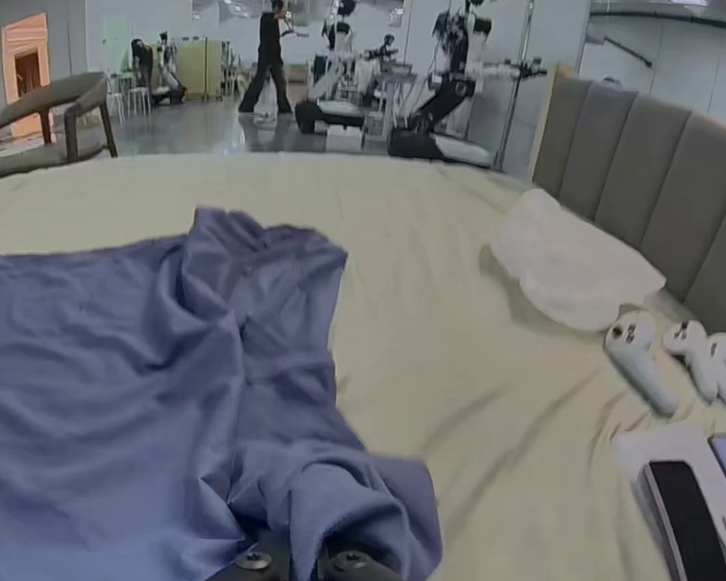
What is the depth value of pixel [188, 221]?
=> 0.545m.
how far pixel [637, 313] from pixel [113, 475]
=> 0.558m.
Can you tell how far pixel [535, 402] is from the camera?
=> 0.323m.
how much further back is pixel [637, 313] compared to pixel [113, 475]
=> 0.229m.
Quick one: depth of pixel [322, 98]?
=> 3.863m.
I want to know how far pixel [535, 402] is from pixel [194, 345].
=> 0.300m.
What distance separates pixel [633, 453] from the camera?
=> 0.284m.
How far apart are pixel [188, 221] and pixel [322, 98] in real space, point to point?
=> 3.846m.
